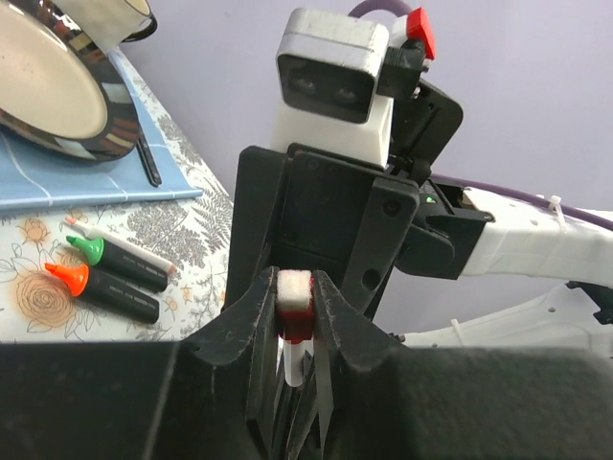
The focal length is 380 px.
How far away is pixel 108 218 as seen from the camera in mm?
352

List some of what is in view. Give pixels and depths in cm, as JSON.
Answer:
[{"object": "red pen cap", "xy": [293, 321], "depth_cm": 12.0}]

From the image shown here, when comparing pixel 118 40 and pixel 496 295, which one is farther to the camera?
pixel 496 295

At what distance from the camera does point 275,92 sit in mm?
589

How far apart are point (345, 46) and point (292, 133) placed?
0.152ft

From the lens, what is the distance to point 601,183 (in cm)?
55.0

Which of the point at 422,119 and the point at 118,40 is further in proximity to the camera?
the point at 118,40

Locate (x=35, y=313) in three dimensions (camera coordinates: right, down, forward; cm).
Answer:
(-17.6, 5.4, 24.9)

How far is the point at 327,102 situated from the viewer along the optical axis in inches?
6.28

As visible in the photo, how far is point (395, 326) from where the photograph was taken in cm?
72.6

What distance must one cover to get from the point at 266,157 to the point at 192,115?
0.502 metres

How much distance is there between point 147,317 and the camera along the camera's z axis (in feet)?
1.047

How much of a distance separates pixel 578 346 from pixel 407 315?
372 millimetres

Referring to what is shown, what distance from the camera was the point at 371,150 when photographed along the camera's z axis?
169 millimetres

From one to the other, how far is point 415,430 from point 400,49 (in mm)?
149

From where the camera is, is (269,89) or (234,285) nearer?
(234,285)

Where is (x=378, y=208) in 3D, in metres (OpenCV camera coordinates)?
(0.033, -0.010, 0.158)

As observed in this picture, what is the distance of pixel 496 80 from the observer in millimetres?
530
